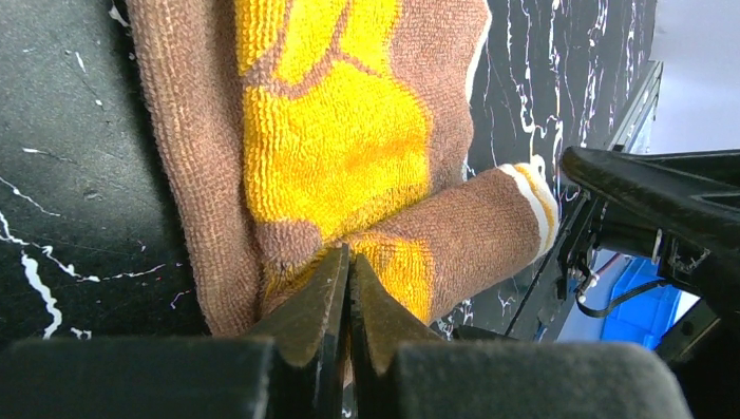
Query: Tell me how far it is between the surface at x=568, y=4 and the surface at x=244, y=283. Use centimetres.
Result: ~29.7 cm
Query: Tell me how far it is between the surface at x=329, y=126 and the surface at x=372, y=14. Use centimetres.
Result: ~3.8 cm
Query: Tell me how far it is between the surface at x=422, y=153 and the surface at x=144, y=377. Use centimetres.
Result: ~15.1 cm
Query: In this image, which is closer: the surface at x=422, y=153 or the surface at x=329, y=126?
Result: The surface at x=329, y=126 is nearer the lens.
Query: Of the surface at x=693, y=16 and the surface at x=568, y=4, which sits deeper in the scene?
Result: I think the surface at x=693, y=16.
Query: farther from camera: the surface at x=144, y=377 than the surface at x=372, y=14?
Result: no
